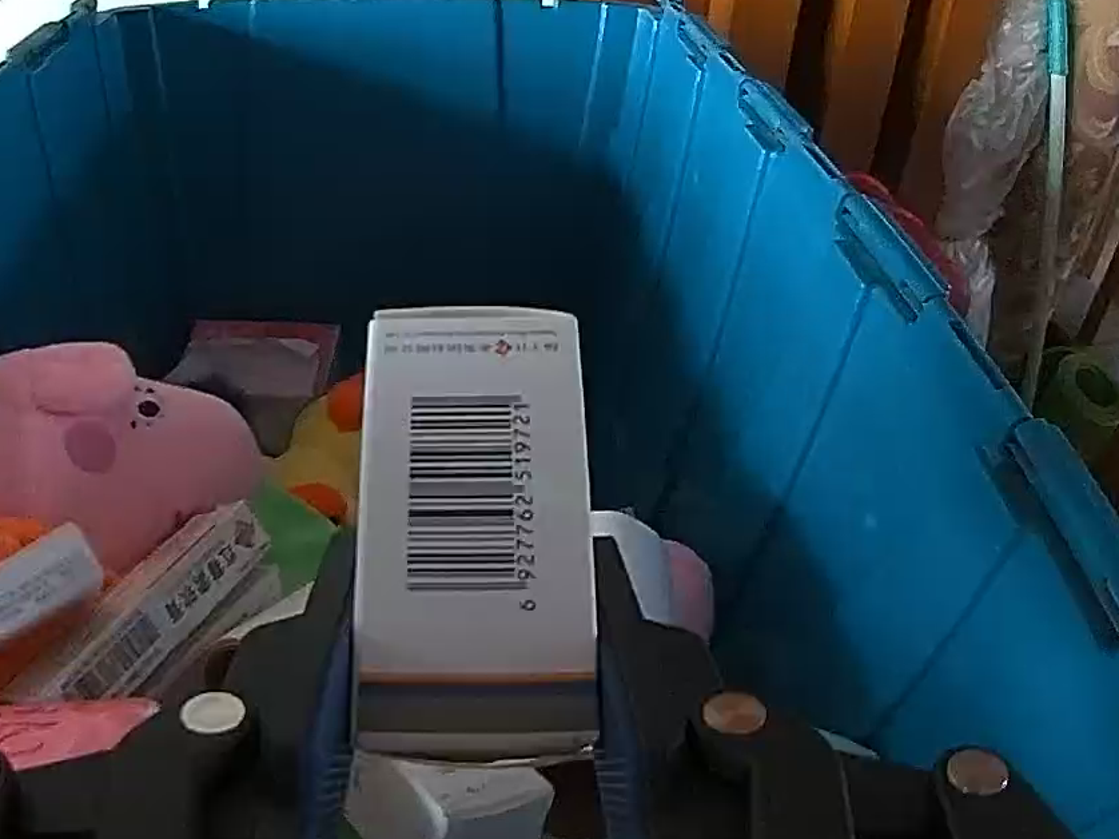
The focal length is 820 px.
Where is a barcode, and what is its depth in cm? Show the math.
Position in the image: (469, 449)
Opposite edges: (466, 590), (470, 395)
Span in the image = sqrt((470 - 466)^2 + (590 - 395)^2) = 195 px
Physical span ≈ 2.6 cm
Distance from the camera = focal length * physical span / span in the image = 820 * 2.6 / 195 = 10.9 cm
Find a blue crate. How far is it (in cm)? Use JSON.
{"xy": [930, 581], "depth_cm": 19.4}
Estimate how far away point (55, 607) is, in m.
0.18
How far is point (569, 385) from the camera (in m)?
0.11
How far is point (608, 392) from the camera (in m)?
0.55
